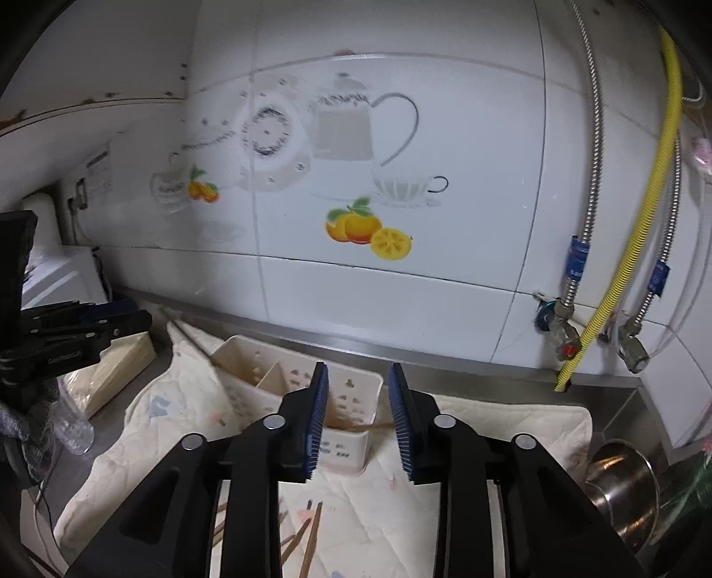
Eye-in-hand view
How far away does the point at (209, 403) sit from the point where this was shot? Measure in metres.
0.383 metres

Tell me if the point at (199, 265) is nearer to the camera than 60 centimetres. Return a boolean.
true

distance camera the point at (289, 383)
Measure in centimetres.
33.0 centimetres

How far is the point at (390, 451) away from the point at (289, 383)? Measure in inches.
6.7 inches

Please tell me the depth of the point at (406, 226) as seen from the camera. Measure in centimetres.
28.5 centimetres

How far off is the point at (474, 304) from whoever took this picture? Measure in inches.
12.1 inches

